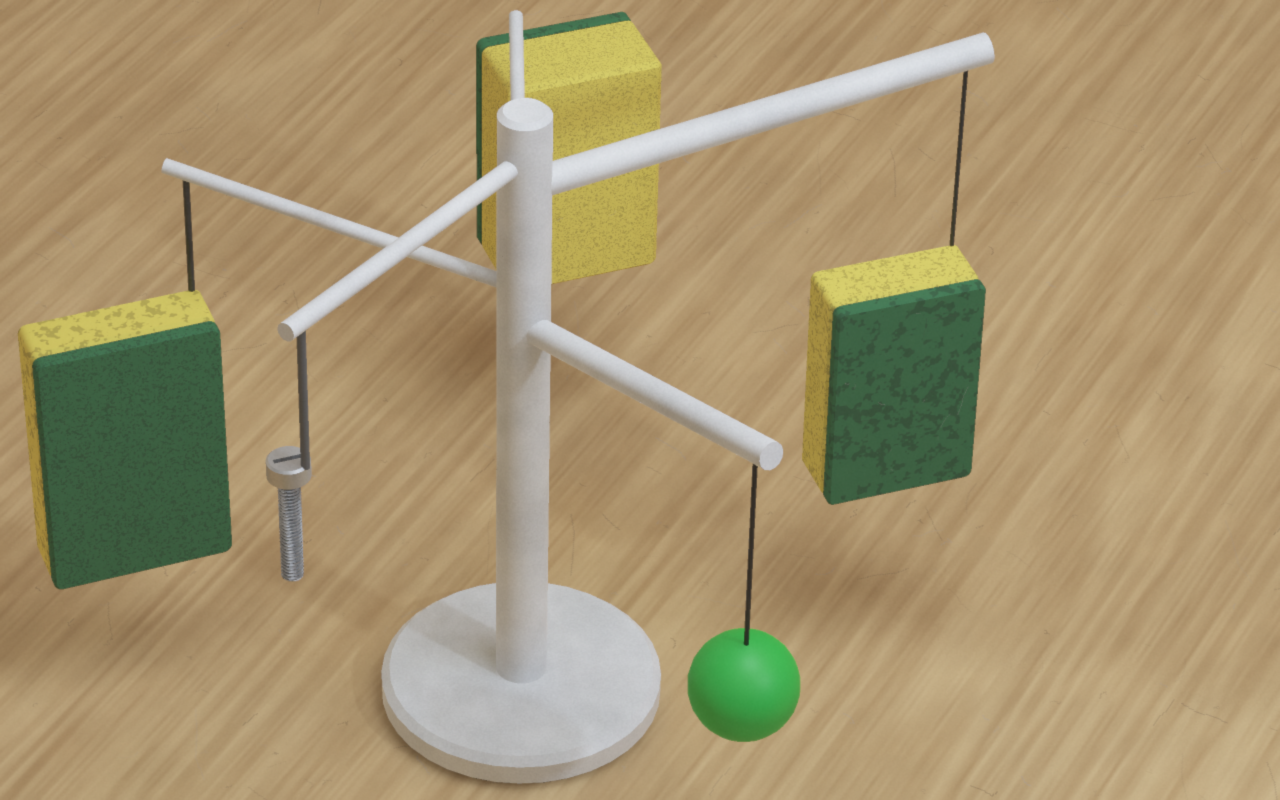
Across, is the ball at (743, 685) bigger than 0.068 meters? (Y/N)
Answer:
N
Determine whether the sponge at (126, 438) is narrower than 0.15 meters. (Y/N)
Answer:
Y
